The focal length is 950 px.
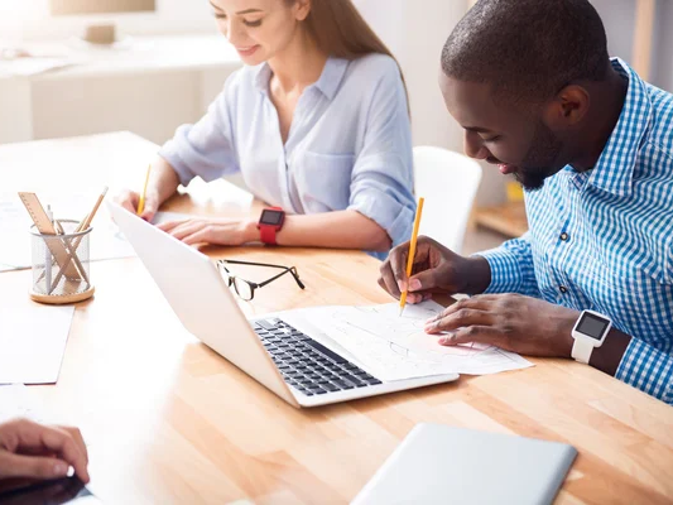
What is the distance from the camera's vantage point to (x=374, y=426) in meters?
1.09

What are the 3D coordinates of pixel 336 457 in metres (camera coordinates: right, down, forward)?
(0.00, 0.22, 1.02)

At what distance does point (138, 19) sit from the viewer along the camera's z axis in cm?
378

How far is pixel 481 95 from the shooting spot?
1.30 metres

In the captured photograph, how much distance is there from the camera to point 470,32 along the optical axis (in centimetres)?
131

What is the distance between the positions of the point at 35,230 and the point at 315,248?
20.5 inches

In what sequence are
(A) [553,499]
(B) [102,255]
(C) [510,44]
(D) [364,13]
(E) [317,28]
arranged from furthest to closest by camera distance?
(D) [364,13] > (E) [317,28] > (B) [102,255] > (C) [510,44] > (A) [553,499]

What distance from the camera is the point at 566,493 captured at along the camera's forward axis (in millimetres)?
961

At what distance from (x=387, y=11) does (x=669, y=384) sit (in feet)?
9.10

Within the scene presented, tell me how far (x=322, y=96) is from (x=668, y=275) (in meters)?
0.92

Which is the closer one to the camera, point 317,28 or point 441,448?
point 441,448

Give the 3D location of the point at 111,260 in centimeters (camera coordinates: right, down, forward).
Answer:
(-39, 1, 165)

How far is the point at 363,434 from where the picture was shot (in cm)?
107

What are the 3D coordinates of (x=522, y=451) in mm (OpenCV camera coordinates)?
(198, 213, 1016)

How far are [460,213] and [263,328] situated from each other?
82 centimetres

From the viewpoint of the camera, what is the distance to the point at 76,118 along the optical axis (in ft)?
12.3

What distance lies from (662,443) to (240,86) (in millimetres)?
1360

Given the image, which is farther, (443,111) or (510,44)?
(443,111)

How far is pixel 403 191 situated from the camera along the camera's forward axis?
1915mm

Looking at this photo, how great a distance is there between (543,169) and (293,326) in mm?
422

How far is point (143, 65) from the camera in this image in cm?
320

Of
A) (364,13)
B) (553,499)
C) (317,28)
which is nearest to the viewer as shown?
(553,499)

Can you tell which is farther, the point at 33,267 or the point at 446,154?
the point at 446,154
